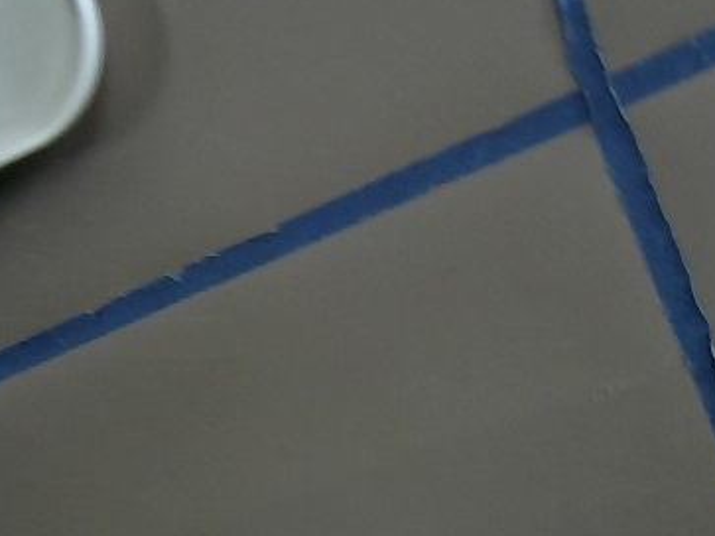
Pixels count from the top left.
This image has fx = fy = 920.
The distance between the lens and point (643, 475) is 27.9 centimeters.
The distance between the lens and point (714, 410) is 27.0 centimeters.
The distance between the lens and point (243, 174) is 27.2 centimeters.
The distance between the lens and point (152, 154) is 27.5 centimeters.
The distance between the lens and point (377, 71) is 25.8 centimeters.
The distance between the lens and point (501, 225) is 26.5 centimeters.
